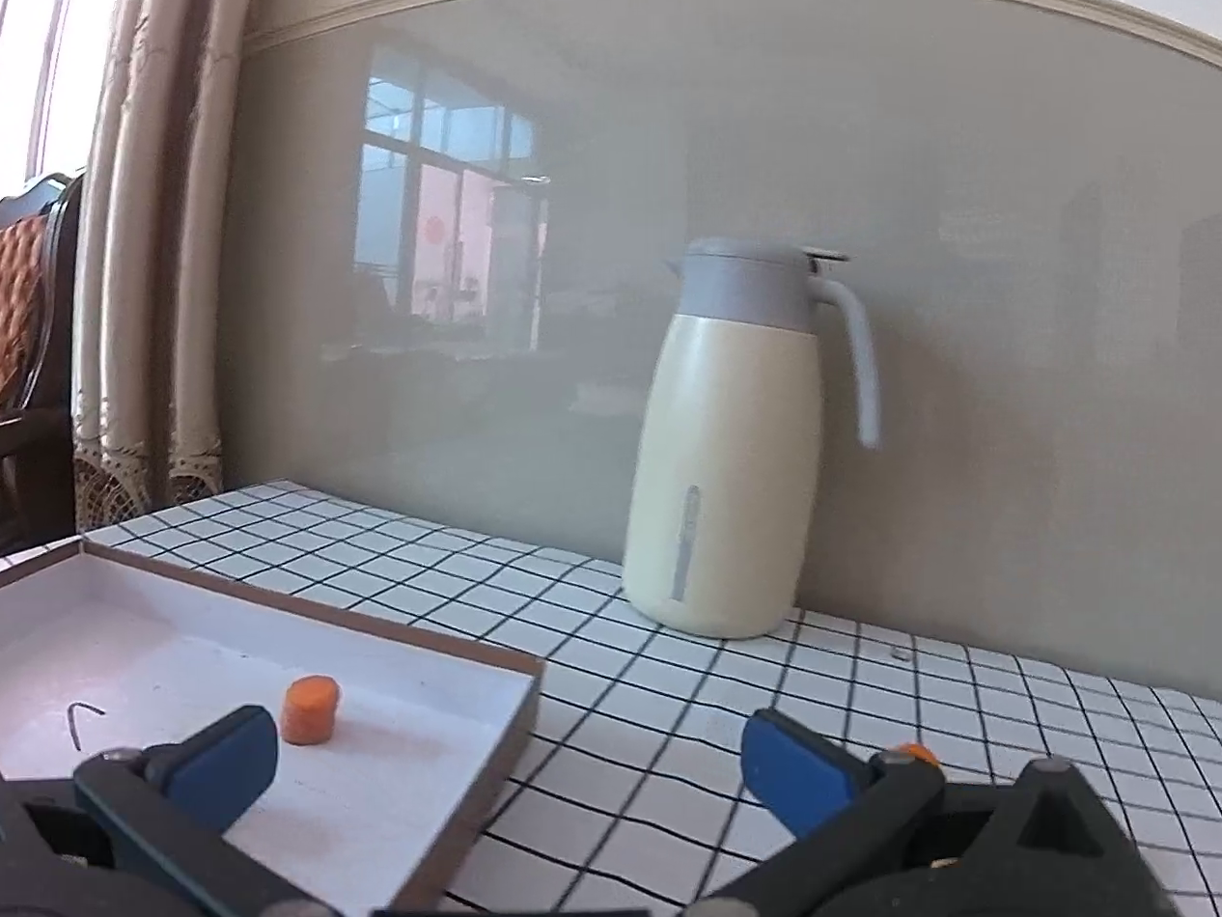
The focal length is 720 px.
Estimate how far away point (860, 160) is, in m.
0.460
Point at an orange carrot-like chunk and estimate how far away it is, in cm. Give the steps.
Position in the image: (310, 708)
Endpoints: (302, 746), (316, 674)
Size in the image = √((316 − 302)² + (746 − 674)²) = 73 px
True size ≈ 3.6 cm
Depth = focal length × true size / size in the image = 720 × 3.6 / 73 = 35.5 cm
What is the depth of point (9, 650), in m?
0.367
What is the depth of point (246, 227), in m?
0.760
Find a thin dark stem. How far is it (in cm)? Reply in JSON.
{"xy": [71, 711], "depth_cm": 32.2}
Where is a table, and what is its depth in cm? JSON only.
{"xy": [723, 660], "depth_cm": 46.0}
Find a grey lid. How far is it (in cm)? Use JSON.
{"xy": [746, 285], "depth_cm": 43.1}
